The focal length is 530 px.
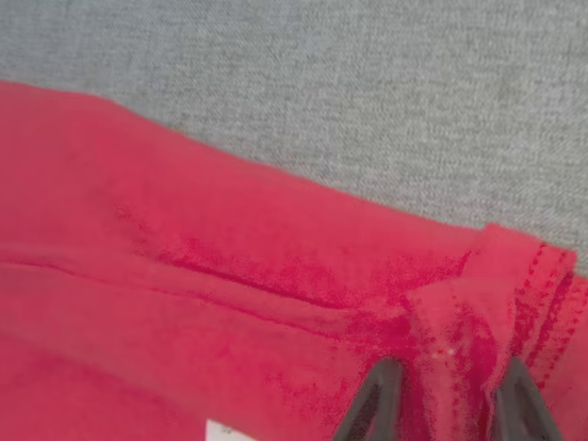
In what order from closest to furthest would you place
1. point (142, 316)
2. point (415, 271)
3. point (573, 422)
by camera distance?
point (573, 422) < point (415, 271) < point (142, 316)

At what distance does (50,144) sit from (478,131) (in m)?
0.109

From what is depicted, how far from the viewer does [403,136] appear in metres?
0.129

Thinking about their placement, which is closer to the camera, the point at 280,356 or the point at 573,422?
the point at 573,422

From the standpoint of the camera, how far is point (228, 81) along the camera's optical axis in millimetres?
154

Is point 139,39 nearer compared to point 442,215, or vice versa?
point 442,215

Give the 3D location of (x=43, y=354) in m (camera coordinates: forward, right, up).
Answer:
(0.157, -0.066, -0.037)

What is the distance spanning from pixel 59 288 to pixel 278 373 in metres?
0.062

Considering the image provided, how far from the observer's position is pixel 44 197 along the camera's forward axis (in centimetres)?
15.7

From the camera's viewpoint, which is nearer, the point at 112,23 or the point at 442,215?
the point at 442,215

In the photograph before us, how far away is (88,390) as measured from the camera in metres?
0.150

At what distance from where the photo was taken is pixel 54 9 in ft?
0.629

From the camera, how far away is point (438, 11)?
13.4 centimetres

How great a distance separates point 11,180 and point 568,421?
0.151m

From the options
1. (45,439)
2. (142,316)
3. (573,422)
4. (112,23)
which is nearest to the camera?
(573,422)

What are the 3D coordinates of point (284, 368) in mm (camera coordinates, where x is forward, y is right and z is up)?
(117, -3, -32)

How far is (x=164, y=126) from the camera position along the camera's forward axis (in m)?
0.157

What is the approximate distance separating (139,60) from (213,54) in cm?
2.4

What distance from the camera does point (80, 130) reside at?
15.7cm

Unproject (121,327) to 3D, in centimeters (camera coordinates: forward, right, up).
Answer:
(13.6, -4.0, -2.6)

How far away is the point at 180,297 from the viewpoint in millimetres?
131

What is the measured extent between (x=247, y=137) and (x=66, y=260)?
0.054 m
